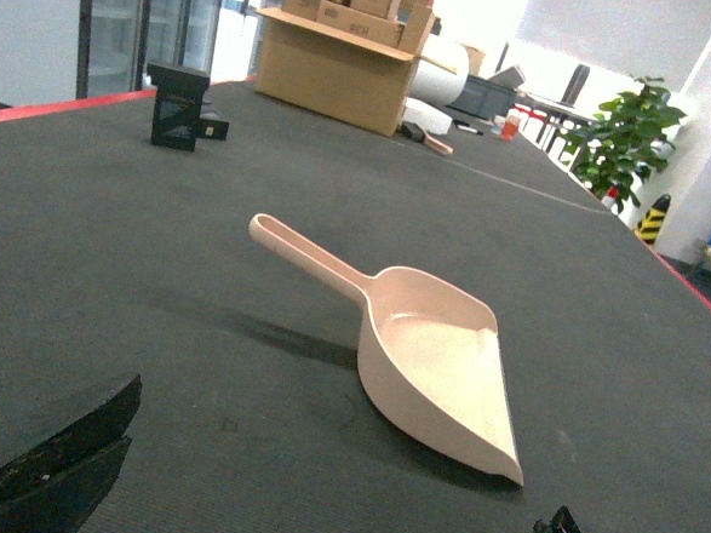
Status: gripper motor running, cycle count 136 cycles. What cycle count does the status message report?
The status message reports a count of 136 cycles.
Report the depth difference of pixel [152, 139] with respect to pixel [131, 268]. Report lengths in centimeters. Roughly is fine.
35
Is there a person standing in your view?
No, no person can be seen.
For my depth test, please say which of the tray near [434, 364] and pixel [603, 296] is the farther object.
pixel [603, 296]
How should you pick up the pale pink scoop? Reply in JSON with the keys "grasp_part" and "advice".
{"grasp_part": "handle", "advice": "Close the gripper around the raised handle and lift gently, keeping the scoop level."}
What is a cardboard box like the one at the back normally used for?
It is normally used for storing or shipping goods.
